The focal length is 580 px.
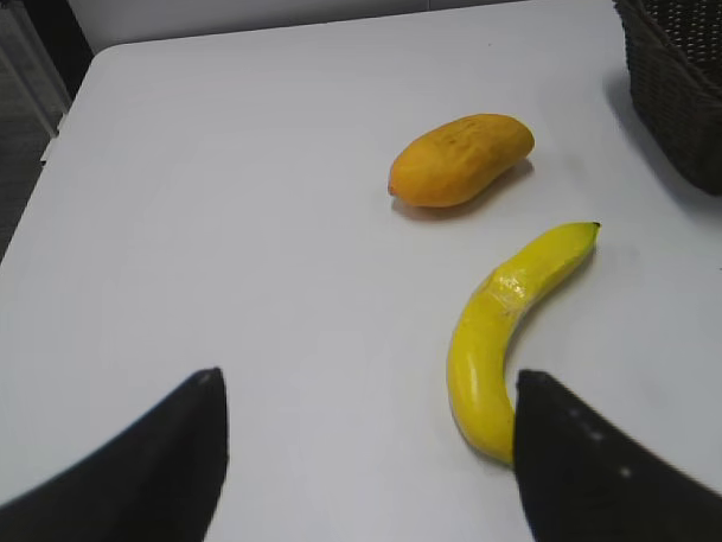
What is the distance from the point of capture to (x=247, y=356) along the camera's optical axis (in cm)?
38.1

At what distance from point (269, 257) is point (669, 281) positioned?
0.279 m

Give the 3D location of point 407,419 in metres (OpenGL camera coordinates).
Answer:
(0.028, -0.089, -0.350)

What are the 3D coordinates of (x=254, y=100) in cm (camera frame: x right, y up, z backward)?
(-10.2, 16.4, -55.5)

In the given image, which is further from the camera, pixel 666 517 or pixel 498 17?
pixel 498 17

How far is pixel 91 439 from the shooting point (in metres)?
0.349

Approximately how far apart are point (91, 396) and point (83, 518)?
1.082 ft

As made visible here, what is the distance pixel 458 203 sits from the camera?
1.412 feet

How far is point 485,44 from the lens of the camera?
0.600 m

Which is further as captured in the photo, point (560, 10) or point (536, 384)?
point (560, 10)

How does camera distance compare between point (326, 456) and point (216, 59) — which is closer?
point (326, 456)

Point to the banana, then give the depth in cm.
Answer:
[509, 316], 34.5 cm

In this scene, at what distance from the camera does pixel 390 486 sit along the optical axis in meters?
0.327

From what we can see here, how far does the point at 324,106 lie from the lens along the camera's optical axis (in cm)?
54.5

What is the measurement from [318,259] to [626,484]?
0.361 meters

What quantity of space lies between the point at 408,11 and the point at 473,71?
0.144 m

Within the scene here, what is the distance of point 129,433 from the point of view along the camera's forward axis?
0.092 m

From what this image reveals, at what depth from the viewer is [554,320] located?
38.4cm
